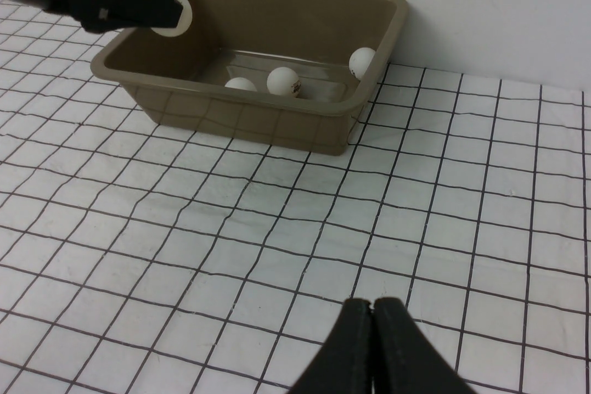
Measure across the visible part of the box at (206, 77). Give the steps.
Actual size ≈ 29.9 cm
Opposite edges: (97, 77), (381, 77)
Size in the image = 381 − 97 = 284 px
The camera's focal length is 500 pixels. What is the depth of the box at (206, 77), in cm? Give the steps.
Distance = focal length × actual size / size in the image = 500 × 29.9 / 284 = 52.6 cm
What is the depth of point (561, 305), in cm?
41.4
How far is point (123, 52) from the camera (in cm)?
55.8
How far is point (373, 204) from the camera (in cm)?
49.8
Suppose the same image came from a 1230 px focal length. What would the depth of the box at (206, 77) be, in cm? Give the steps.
Distance = focal length × actual size / size in the image = 1230 × 29.9 / 284 = 129.5 cm
